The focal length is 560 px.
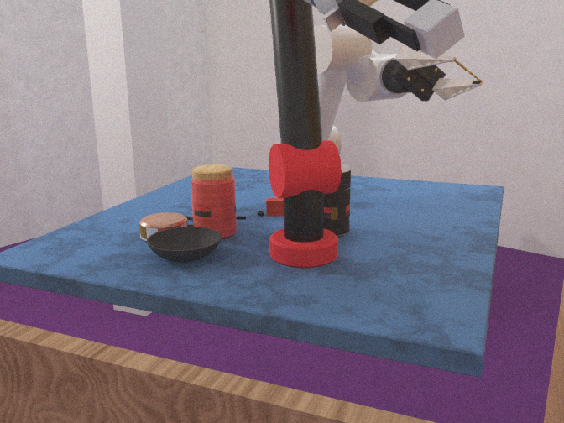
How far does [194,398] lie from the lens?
0.370 m

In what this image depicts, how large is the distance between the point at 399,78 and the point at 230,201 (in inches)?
14.23

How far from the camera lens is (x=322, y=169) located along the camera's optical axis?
83.5 cm

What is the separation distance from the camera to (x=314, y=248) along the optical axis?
0.851 meters

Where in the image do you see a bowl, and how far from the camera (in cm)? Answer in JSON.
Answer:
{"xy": [184, 242], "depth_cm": 94.9}

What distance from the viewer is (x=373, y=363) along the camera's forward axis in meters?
2.035

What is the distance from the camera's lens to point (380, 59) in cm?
108.8

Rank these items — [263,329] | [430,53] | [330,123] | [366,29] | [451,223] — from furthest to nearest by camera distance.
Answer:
1. [330,123]
2. [451,223]
3. [263,329]
4. [366,29]
5. [430,53]

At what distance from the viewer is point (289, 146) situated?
33.00 inches

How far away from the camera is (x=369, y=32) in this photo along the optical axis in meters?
0.549

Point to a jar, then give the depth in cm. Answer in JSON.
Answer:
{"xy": [214, 199], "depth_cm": 96.0}

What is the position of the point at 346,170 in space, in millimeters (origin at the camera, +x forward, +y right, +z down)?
(969, 110, -70)

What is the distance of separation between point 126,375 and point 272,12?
62.0cm

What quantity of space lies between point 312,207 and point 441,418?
117.4 cm

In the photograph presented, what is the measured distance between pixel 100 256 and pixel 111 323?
152.9cm

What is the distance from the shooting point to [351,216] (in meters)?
1.122

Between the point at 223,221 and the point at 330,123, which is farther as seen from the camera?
the point at 330,123

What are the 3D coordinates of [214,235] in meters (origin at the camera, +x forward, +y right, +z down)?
(0.934, -0.113, 0.040)

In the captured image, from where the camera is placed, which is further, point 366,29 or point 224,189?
point 224,189

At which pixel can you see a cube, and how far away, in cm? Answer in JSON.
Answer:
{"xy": [436, 27], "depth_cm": 48.6}
